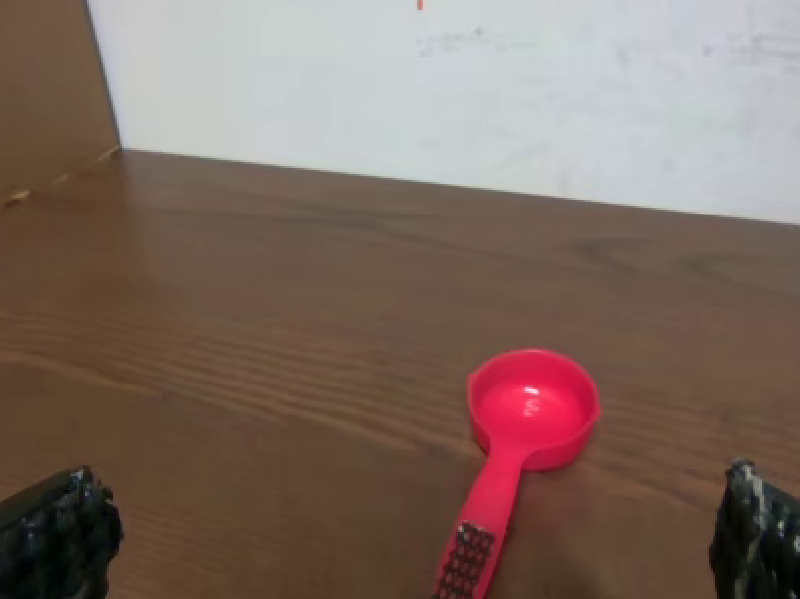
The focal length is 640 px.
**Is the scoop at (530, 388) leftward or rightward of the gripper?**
Right

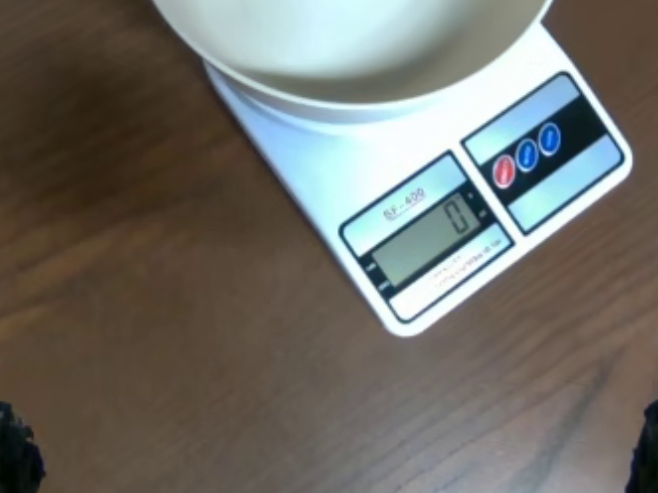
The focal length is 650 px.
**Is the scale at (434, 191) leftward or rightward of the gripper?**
Right

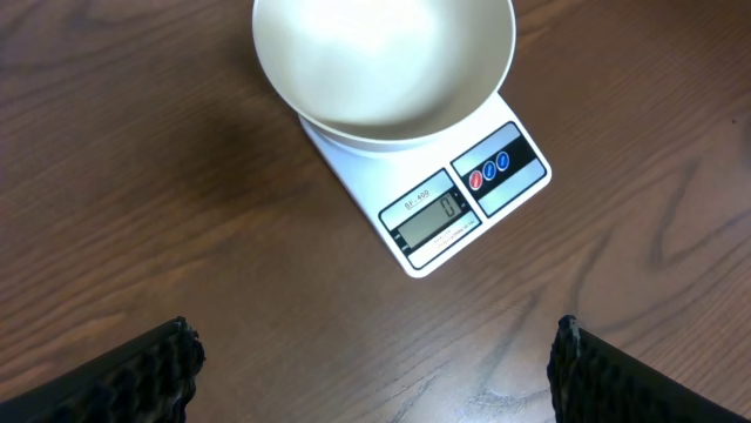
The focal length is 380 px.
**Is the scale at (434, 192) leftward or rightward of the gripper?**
Right

